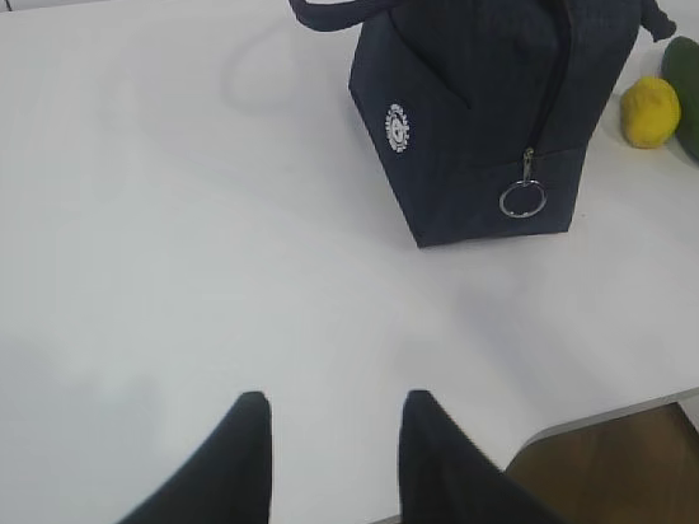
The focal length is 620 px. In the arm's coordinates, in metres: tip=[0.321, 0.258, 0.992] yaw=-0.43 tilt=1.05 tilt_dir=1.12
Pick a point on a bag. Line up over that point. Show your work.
Bag: pixel (477, 102)
Where the gripper would land: below the picture
Offset right in the picture ≈ 0.082 m
Offset up in the picture ≈ 0.242 m
Picture right, in the arm's axes = (cos(yaw), sin(yaw)) = (cos(-0.43), sin(-0.43)) = (0.909, -0.417)
Picture up, in the arm's axes = (-sin(yaw), cos(yaw)) = (0.417, 0.909)
Move = offset right * picture right + offset up * picture up = 0.082 * (0.909, -0.417) + 0.242 * (0.417, 0.909) = (0.175, 0.186) m
New position = tip + move = (0.321, 0.258) + (0.175, 0.186) = (0.496, 0.444) m
Distance to move = sqrt(0.175^2 + 0.186^2) = 0.255 m
Lined up to begin with (within 0.02 m)? 0.255 >= 0.02, so no
